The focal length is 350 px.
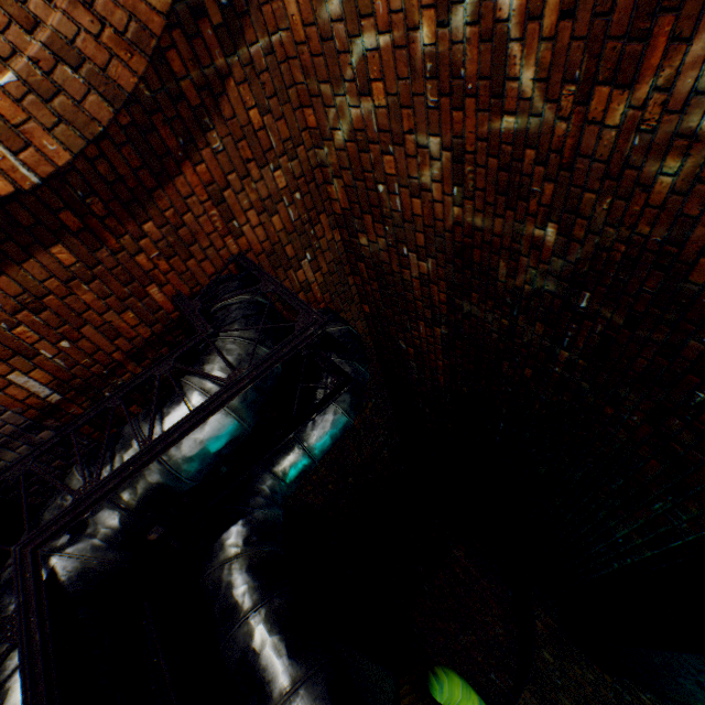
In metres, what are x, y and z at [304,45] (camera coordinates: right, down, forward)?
(-0.33, -2.10, 2.41)

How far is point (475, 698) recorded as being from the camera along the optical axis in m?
4.58

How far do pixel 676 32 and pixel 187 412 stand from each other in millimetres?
2911

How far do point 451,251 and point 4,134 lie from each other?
2.87 metres

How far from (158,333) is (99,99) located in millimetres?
1652

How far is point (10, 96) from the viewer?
178 cm

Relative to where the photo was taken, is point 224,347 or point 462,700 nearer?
point 224,347

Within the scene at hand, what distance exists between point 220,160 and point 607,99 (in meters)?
2.40

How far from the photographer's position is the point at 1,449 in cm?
272

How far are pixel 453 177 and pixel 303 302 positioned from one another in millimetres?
1348

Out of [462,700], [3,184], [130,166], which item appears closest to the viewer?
[3,184]

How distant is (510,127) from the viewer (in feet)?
6.41

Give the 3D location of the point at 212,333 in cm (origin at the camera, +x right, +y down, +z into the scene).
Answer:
(-101, -14, 253)

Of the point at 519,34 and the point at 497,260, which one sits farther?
the point at 497,260

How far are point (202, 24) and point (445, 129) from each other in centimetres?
164

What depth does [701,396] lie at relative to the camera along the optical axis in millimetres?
2033

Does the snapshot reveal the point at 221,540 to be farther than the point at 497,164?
Yes

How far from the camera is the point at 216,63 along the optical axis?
2328mm

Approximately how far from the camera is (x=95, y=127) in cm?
202

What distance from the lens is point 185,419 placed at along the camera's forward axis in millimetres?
2096

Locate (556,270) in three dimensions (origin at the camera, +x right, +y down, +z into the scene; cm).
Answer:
(135, -54, 232)

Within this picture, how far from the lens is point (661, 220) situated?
5.55 ft

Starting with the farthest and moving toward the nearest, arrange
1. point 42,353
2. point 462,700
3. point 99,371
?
point 462,700 → point 99,371 → point 42,353
